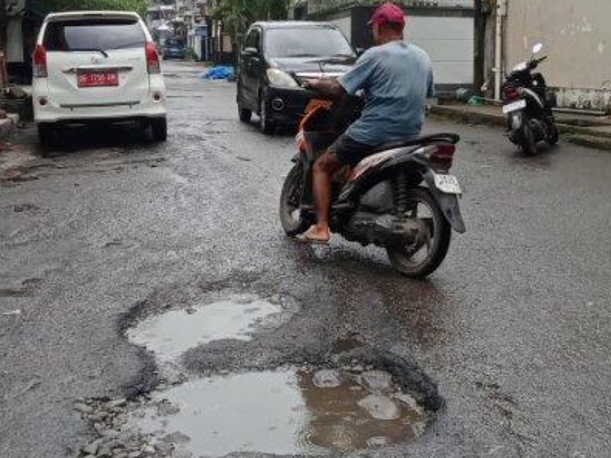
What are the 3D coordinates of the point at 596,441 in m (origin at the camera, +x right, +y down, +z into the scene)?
(1.10, 0.81, 3.10)

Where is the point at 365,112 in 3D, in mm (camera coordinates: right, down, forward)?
(408, -789, 5536)

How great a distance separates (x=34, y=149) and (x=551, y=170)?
290 inches

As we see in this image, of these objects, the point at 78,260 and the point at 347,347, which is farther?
the point at 78,260

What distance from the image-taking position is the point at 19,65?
94.3ft

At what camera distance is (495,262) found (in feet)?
18.8

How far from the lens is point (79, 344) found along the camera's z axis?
4212 millimetres

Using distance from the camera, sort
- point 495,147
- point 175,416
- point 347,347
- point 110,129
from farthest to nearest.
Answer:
point 110,129, point 495,147, point 347,347, point 175,416

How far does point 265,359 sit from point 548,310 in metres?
1.75

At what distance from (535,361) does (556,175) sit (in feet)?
19.5

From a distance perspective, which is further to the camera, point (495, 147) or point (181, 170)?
point (495, 147)

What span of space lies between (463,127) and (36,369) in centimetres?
1260

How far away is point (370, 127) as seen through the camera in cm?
551

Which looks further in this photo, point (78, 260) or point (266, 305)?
point (78, 260)

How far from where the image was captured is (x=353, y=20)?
77.8ft

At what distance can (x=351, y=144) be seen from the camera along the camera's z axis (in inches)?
221

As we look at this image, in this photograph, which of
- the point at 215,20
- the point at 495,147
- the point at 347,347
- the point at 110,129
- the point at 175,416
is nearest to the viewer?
the point at 175,416

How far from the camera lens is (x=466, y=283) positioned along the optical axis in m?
5.25

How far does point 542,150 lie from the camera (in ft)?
37.7

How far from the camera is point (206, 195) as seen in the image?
26.9 feet

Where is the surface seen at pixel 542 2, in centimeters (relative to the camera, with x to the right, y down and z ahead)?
(487, -467, 1670)

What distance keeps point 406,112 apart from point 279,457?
3.02 meters

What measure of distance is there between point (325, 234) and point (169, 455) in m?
3.00
